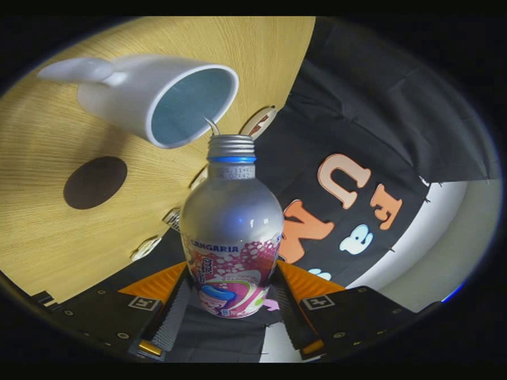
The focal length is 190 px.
The silver juice bottle is approximately 6 cm in width.
Between the dark round coaster at (95, 182) and the silver juice bottle at (230, 223), the distance is 23 cm.
